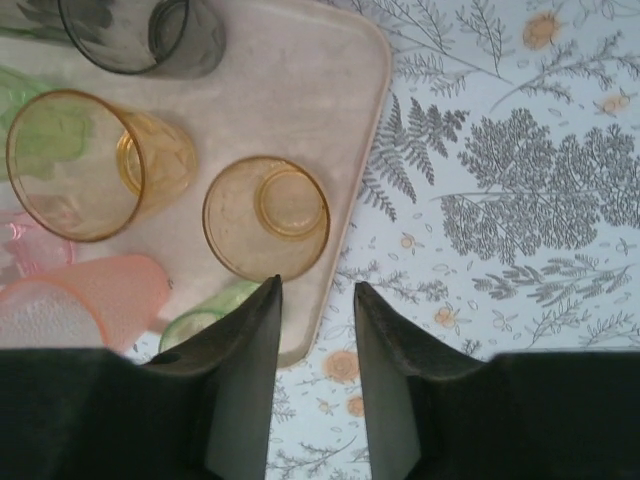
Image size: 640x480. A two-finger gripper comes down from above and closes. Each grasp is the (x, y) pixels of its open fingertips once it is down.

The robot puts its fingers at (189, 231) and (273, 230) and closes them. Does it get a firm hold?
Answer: Yes

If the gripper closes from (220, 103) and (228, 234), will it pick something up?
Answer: No

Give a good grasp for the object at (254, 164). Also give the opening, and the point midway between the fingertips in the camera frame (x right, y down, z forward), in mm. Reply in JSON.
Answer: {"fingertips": [[197, 207], [252, 215]], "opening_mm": 37, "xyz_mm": [-62, -17, 252]}

